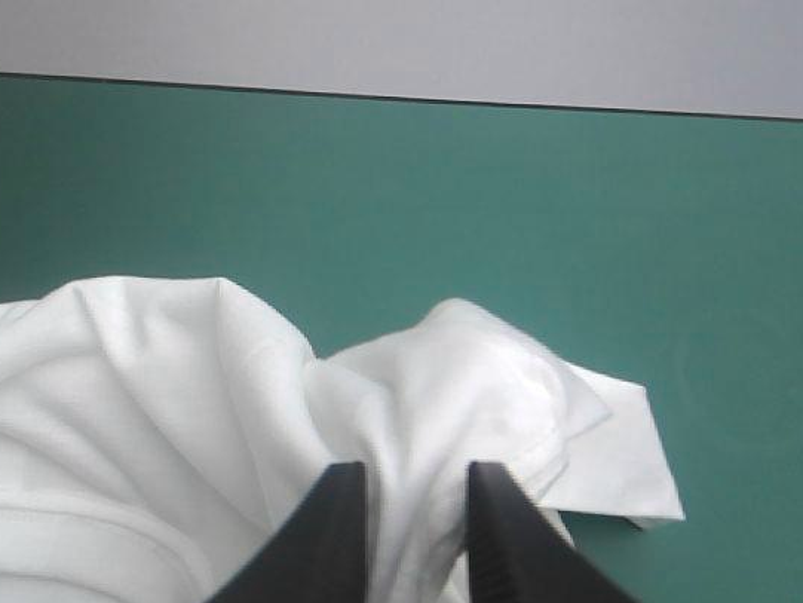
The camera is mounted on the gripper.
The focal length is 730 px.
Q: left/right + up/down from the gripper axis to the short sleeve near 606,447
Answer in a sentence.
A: The alignment correction needed for the short sleeve near 606,447 in gripper coordinates is 0.074 m right and 0.068 m down.
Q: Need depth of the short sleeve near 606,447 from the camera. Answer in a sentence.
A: From the viewpoint of this photo, the short sleeve near 606,447 is 0.276 m away.
